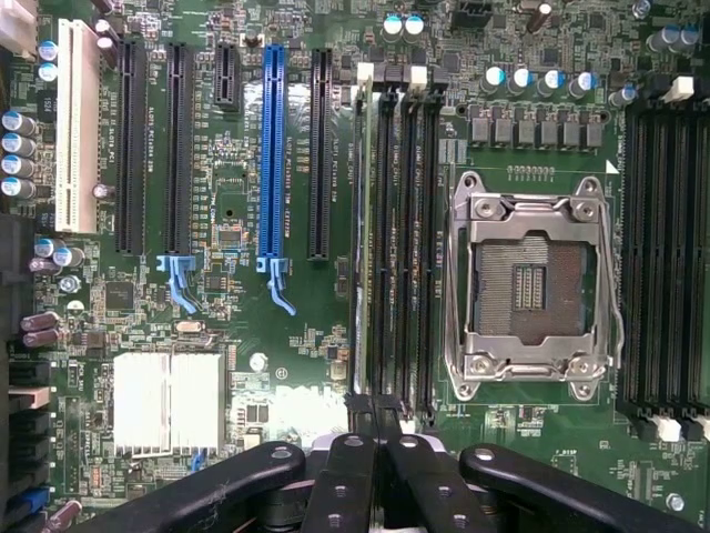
How much distance separates the camera from the point at [151, 453]? Roughly is fine. Write numbers in words.

nineteen centimetres

What's the range from the camera to the point at [286, 279]? Roughly is fine. Write numbers in words.

twenty centimetres

How far apart, point to point, are the point at [151, 453] and the point at [224, 167]? Roughly is fine. Write numbers in words.

thirteen centimetres

Based on this photo, what's the distance between the point at [549, 410] and the point at [286, 279]? Roughly is fine. Write numbers in words.

fourteen centimetres

Give me the range from the camera to the point at [217, 22]. Roughly is fine. Write numbers in words.

nineteen centimetres

